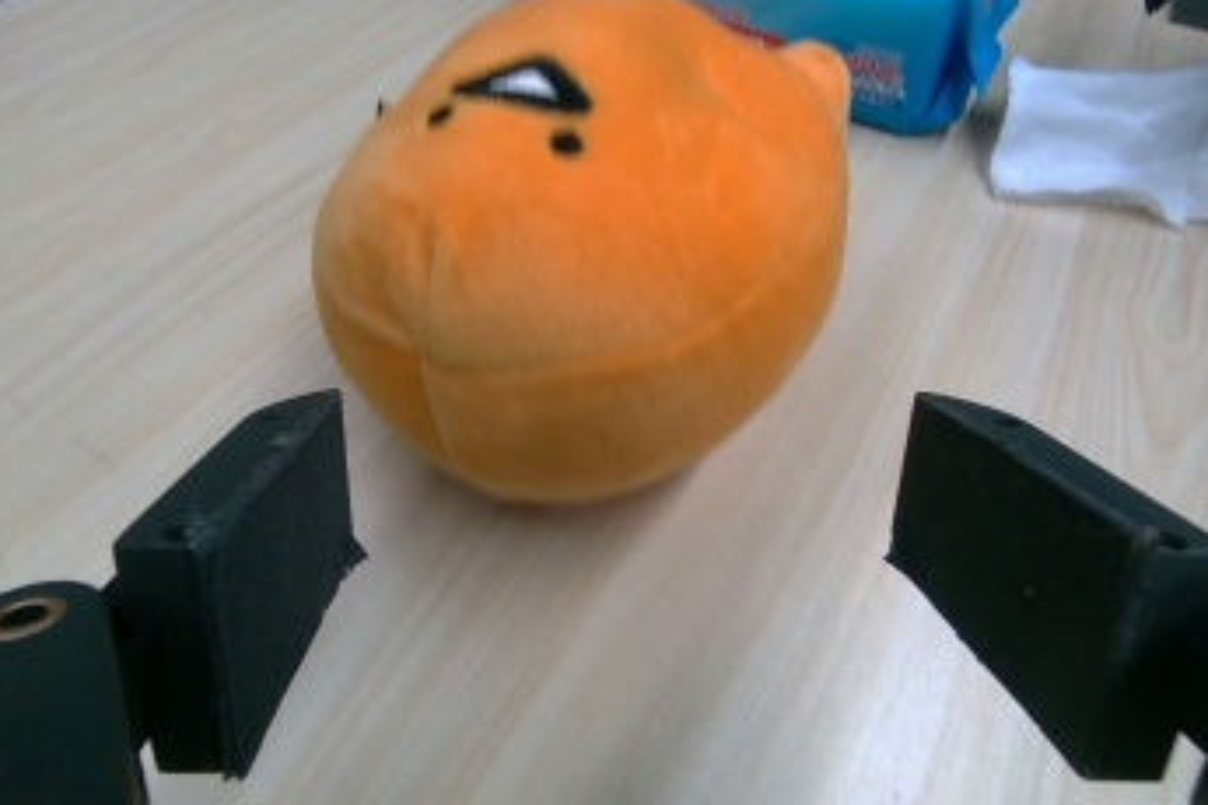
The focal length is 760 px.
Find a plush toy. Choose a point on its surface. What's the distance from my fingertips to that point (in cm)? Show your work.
Where the fingertips would meet: at (621, 435), depth ≈ 11.4 cm
Plush toy: at (579, 229), depth ≈ 13.7 cm
Ahead = object depth − fingertip depth = 13.7 − 11.4 = 2.3 cm
Right of the fingertips ≈ -0.6 cm
Down from the fingertips ≈ -3.6 cm
Distance = √(ahead² + right² + down²) = √(2.3² + (-0.6)² + (-3.6)²) = 4.3 cm
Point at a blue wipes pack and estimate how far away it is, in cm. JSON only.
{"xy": [908, 19], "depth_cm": 29.1}
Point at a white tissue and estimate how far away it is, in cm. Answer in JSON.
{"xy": [1115, 138], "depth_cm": 30.2}
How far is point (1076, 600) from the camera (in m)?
0.07
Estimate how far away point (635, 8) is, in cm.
15.7
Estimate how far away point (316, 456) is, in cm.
8.7
